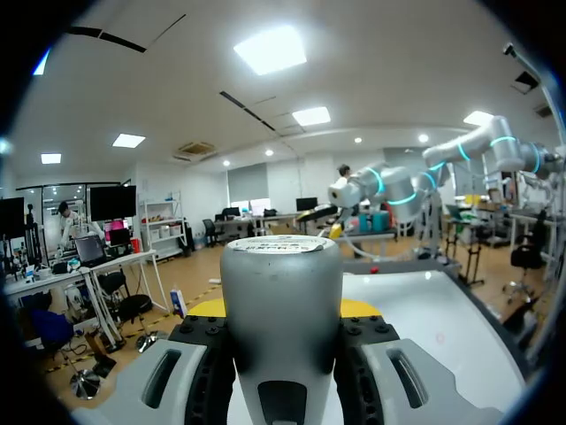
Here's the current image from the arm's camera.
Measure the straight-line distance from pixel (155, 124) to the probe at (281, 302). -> about 348.5 cm
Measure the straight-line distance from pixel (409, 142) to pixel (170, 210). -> about 659.8 cm
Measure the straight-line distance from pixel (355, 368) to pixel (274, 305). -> about 3.8 cm
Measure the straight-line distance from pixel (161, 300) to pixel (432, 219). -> about 354.9 cm
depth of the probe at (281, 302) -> about 6.0 cm
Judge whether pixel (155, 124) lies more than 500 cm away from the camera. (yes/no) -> no
